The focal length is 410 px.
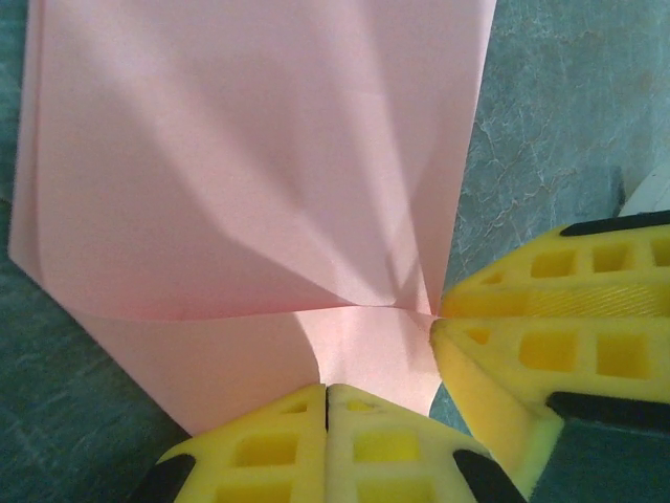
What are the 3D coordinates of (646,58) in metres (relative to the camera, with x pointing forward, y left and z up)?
(0.251, -0.194, 0.119)

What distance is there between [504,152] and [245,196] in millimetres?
103

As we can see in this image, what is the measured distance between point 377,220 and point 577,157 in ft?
0.457

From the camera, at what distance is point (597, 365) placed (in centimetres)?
7.6

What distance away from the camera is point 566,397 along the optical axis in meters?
0.071

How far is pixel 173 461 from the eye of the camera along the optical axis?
0.204 feet

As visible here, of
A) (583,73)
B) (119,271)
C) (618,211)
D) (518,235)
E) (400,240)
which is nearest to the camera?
(119,271)

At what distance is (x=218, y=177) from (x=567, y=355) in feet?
0.247

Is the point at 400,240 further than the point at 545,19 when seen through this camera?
No

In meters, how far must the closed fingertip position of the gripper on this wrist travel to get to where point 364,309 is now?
0.023

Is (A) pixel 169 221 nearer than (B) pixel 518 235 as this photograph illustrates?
Yes

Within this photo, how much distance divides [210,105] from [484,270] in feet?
0.263

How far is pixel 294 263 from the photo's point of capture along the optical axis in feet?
0.280

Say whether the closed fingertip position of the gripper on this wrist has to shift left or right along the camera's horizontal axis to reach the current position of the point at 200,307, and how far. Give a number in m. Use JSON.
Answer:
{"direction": "left", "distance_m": 0.024}

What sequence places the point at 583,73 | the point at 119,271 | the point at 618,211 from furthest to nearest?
the point at 618,211 > the point at 583,73 > the point at 119,271

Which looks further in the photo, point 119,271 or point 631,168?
point 631,168

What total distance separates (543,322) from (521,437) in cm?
2.5

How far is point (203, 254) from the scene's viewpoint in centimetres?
7.2

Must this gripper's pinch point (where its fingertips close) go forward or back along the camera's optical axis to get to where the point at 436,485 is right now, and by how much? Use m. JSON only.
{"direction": "back", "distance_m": 0.037}

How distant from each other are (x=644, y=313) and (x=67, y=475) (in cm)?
10.5

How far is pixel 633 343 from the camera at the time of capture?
0.075 meters

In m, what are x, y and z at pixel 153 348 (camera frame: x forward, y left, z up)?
(0.068, 0.029, -0.016)

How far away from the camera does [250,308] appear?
0.259 ft

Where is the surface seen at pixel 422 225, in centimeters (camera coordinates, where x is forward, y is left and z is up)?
(11.4, -2.6, 0.7)

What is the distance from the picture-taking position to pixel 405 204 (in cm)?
10.8

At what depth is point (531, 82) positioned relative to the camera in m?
0.151

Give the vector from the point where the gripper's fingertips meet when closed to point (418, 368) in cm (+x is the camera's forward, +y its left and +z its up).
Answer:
(2.4, -2.4, 0.2)
